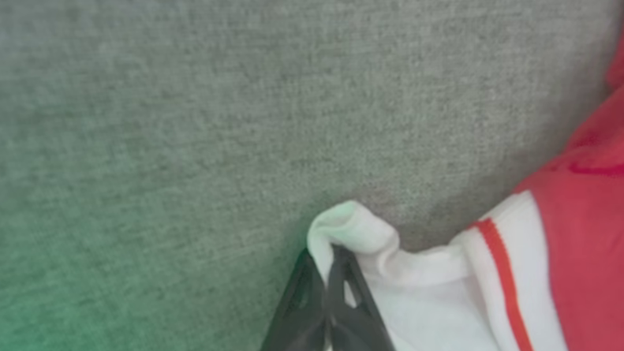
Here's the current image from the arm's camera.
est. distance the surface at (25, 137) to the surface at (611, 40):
13cm
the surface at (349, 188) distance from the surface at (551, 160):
6cm
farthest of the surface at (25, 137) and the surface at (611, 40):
The surface at (611, 40)
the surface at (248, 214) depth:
8cm
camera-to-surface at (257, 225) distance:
8cm
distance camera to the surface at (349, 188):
8cm
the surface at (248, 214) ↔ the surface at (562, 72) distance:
8cm
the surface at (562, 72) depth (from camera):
9cm
